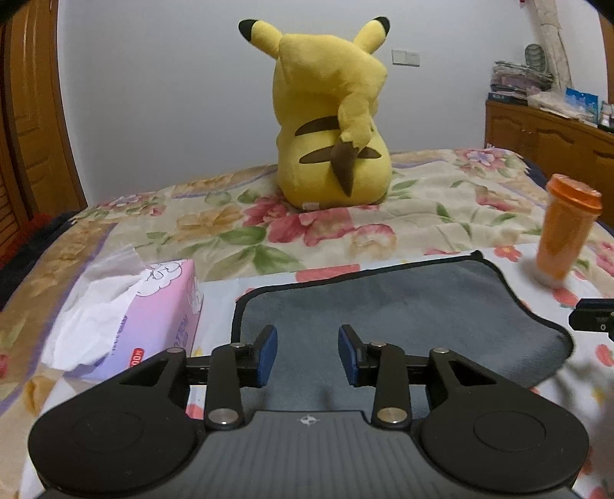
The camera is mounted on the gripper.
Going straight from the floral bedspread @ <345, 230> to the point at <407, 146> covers 1321 millimetres.
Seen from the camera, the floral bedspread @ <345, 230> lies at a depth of 459 millimetres.
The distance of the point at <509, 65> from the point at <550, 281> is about 1646 millimetres.
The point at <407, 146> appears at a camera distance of 1496 millimetres.
